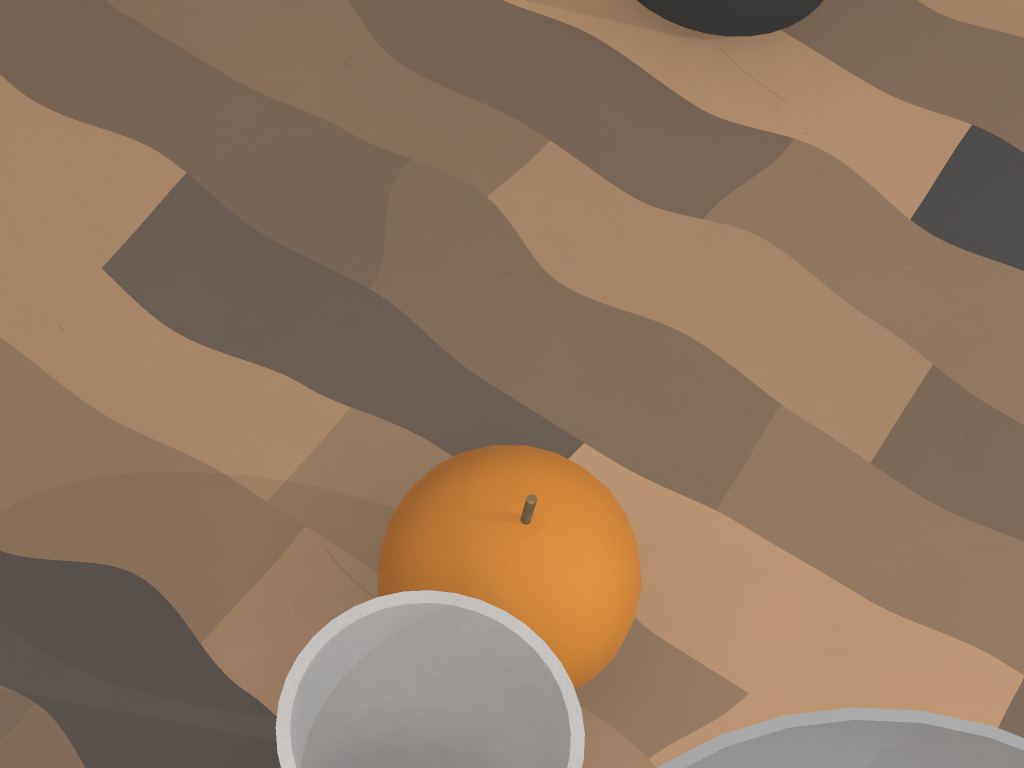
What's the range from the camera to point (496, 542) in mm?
540mm.
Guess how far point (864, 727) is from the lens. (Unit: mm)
527mm.
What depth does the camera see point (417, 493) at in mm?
557mm.
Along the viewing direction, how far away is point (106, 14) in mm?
676mm.
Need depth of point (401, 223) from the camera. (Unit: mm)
652mm.
